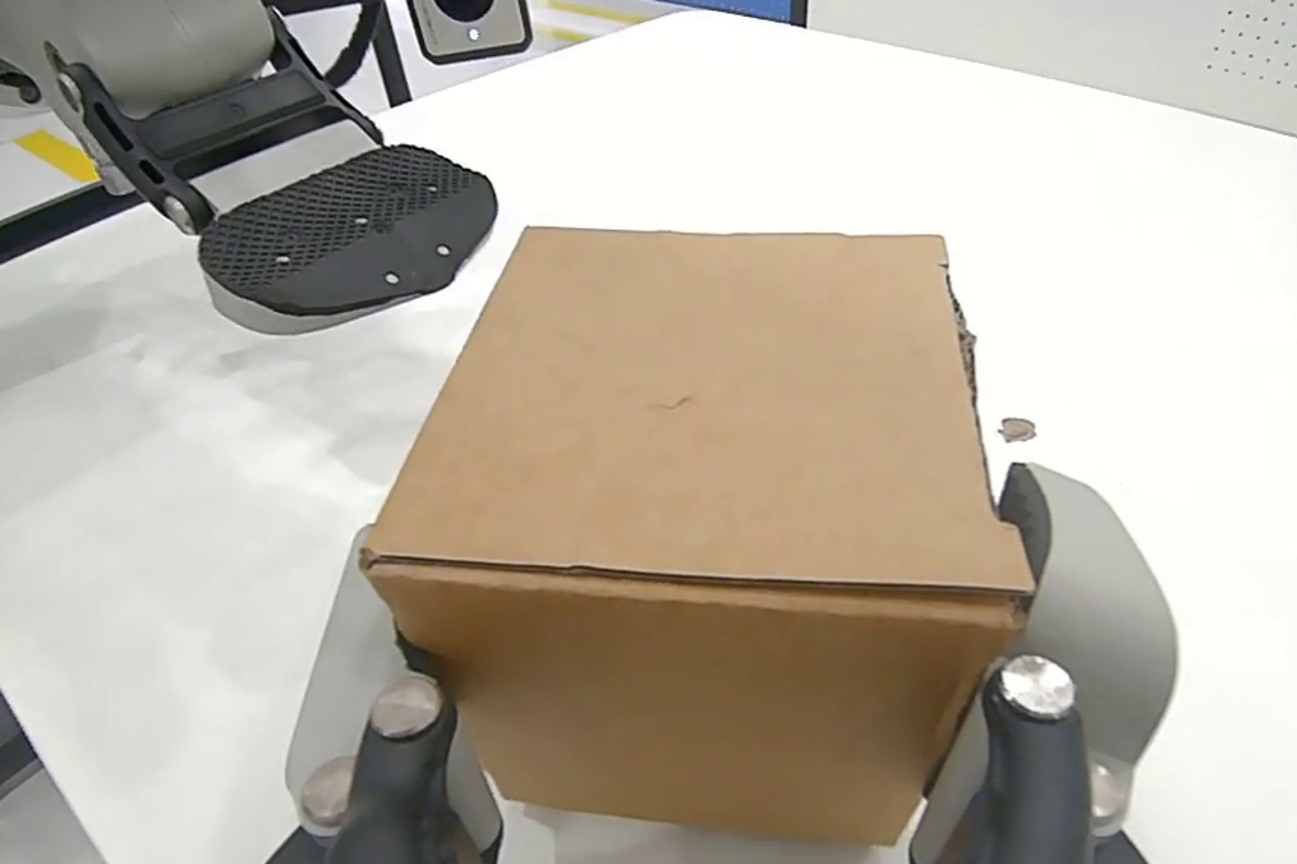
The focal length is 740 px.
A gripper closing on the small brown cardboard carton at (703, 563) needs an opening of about 8.0 cm.
